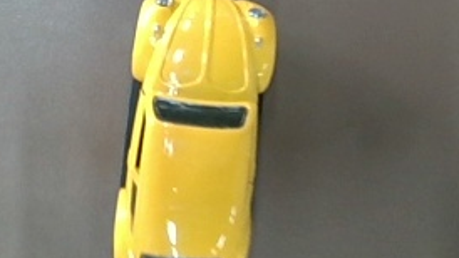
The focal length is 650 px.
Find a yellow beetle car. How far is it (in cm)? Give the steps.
Position in the image: (205, 47)
Edges: (125, 138), (255, 155)
Span in the image = √((255 − 125)² + (155 − 138)²) = 131 px
Real span ≈ 4.2 cm
Depth = focal length × real span ÷ span in the image = 650 × 4.2 ÷ 131 = 20.8 cm
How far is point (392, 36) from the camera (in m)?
0.240
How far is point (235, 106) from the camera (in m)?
0.201
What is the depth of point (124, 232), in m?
0.211
